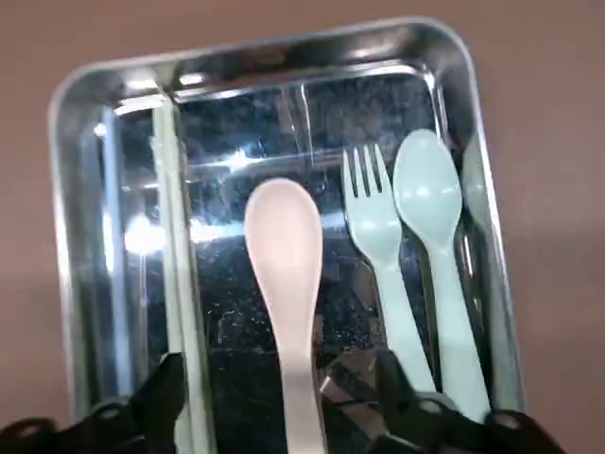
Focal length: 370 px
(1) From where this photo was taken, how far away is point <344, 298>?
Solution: 0.182 m.
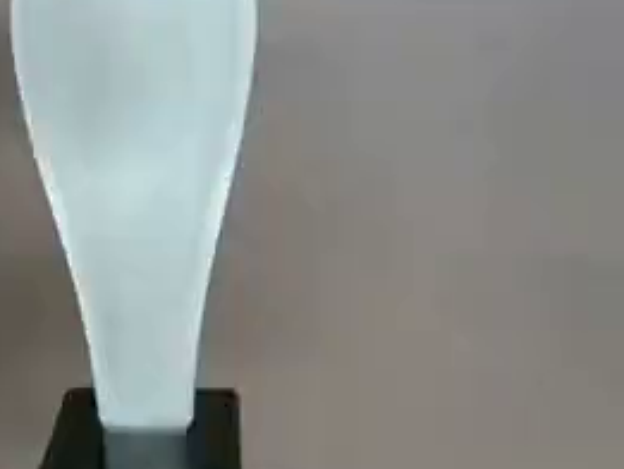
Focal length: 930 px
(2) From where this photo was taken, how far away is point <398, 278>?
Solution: 0.309 m.
